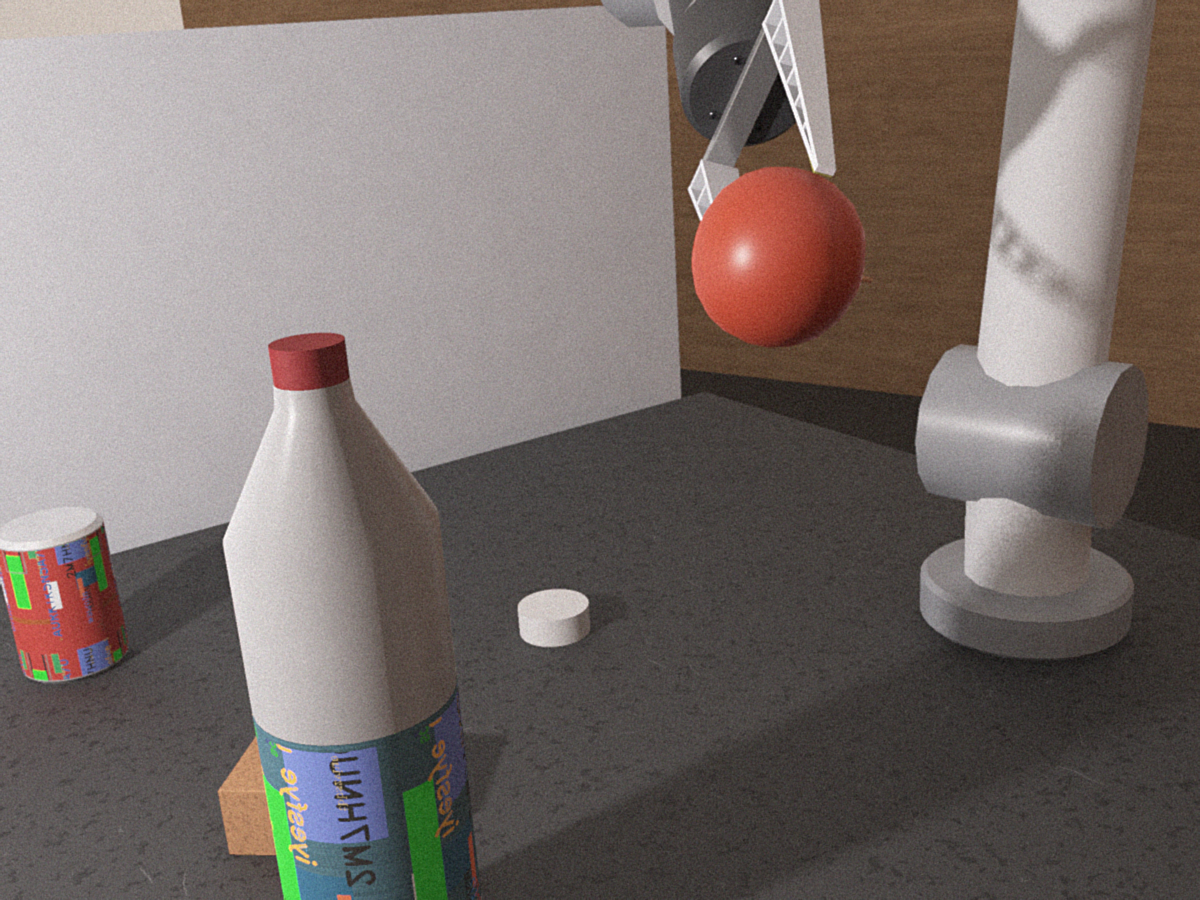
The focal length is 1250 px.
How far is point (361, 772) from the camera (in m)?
0.507
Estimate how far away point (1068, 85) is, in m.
0.779
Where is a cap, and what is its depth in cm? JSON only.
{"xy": [554, 617], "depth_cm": 89.8}
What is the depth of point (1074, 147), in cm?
78.3
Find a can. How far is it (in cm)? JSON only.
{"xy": [62, 594], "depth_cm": 87.1}
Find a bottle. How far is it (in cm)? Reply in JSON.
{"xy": [349, 648], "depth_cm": 49.0}
